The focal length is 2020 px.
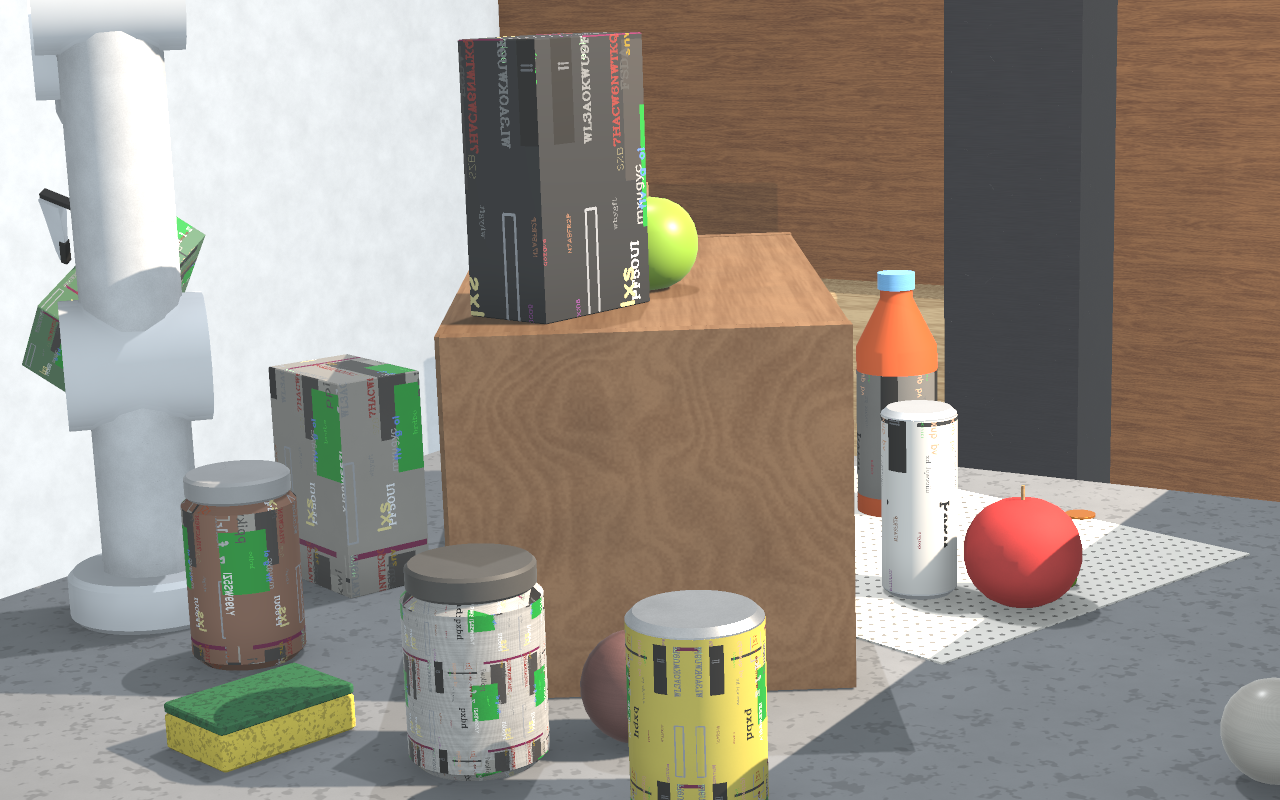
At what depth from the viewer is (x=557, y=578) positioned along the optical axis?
123.3 centimetres

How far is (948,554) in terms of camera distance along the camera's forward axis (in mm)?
1415

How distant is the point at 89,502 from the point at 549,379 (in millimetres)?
3082

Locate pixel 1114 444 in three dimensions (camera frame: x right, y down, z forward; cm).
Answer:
(95.6, 9.0, 406.8)

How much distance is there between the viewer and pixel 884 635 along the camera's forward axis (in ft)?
4.416

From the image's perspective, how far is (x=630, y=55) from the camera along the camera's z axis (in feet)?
4.175

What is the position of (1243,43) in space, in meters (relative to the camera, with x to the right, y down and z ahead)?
(1.122, -0.663, 3.756)

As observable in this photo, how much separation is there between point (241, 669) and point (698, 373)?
370mm

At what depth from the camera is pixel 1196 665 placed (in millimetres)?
1273

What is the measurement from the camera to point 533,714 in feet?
3.707

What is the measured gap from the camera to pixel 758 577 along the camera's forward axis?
1.234 meters

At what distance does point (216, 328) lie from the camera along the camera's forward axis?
4.304 m

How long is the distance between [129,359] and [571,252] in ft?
1.103

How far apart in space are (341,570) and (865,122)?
299.5 centimetres

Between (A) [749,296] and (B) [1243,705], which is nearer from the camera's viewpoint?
(B) [1243,705]

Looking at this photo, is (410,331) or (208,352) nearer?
(208,352)

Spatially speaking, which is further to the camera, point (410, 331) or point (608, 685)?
point (410, 331)
